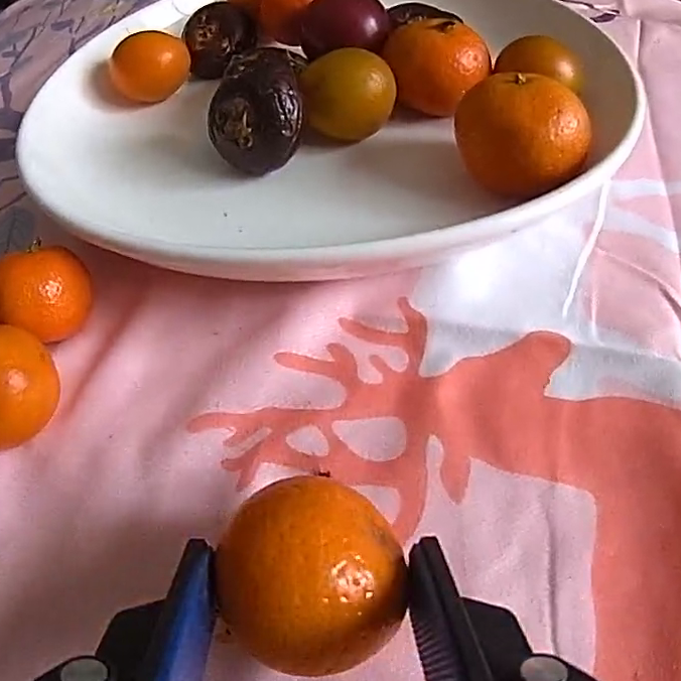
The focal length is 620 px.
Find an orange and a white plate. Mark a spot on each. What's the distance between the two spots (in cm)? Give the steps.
Orange: pixel (305, 562), depth ≈ 10.3 cm
White plate: pixel (137, 180), depth ≈ 22.4 cm
Difference in the image plane ≈ 13.2 cm
Depth difference = 22.4 - 10.3 = 12.1 cm
Straight-line distance = sqrt(difference in the image plane^2 + depth difference^2) = sqrt(13.2^2 + 12.1^2) = 17.9 cm
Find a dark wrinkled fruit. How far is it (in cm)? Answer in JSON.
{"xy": [222, 30], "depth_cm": 24.8}
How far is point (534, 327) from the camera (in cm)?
17.0
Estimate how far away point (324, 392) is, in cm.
16.9
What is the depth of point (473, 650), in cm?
8.2
